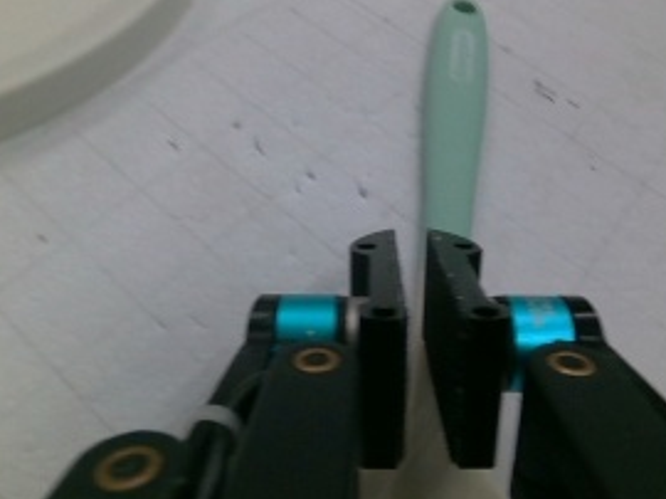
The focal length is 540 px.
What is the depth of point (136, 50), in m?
0.149
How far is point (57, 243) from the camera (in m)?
0.119
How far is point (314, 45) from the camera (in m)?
0.165
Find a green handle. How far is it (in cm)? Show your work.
Position in the image: (457, 70)
Endpoints: (425, 114), (482, 118)
Size in pixels = √((482 − 425)² + (118 − 114)²) = 57 px
Real size ≈ 1.6 cm
Depth = focal length × real size ÷ size in pixels = 540 × 1.6 ÷ 57 = 15.2 cm
